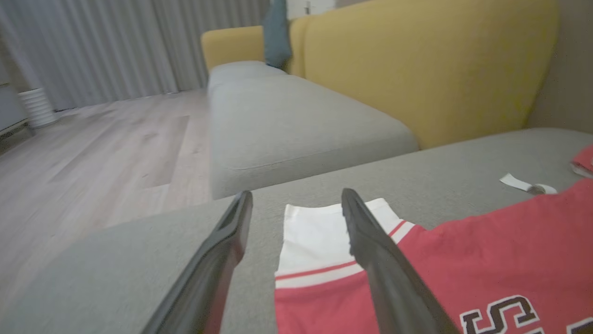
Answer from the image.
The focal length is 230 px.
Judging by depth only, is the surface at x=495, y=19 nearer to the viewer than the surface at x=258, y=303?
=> No
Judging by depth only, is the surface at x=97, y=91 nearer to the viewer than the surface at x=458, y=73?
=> No
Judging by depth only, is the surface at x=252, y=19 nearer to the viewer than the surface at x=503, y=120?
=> No
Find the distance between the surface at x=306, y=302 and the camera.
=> Roughly 19.1cm
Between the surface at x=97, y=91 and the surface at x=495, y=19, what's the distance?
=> Roughly 397.4cm
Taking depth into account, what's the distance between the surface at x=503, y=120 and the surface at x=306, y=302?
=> Roughly 72.8cm
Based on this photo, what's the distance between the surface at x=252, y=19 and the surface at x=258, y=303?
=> Roughly 369.7cm
